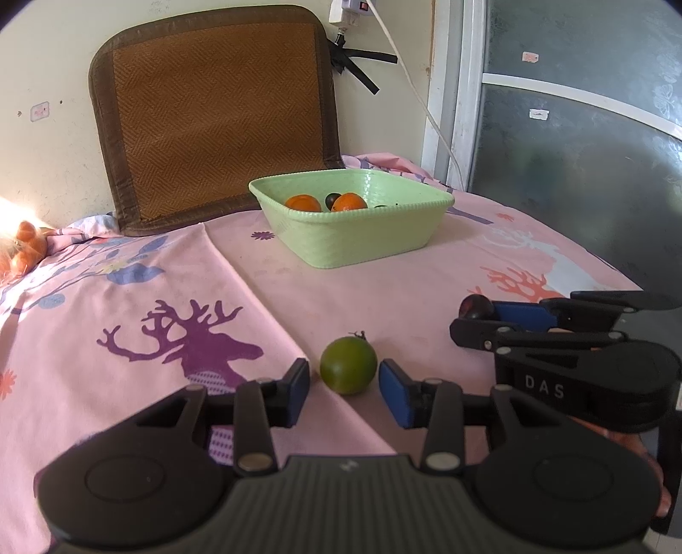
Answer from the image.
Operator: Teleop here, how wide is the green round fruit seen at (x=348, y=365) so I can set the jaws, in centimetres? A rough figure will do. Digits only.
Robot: 3
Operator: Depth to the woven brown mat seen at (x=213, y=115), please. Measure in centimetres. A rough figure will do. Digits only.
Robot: 39
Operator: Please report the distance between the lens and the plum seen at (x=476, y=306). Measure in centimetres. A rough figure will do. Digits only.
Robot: 20
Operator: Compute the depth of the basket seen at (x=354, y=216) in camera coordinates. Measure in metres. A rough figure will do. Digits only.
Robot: 0.23
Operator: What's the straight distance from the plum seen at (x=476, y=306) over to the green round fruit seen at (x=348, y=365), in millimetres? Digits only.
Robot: 101
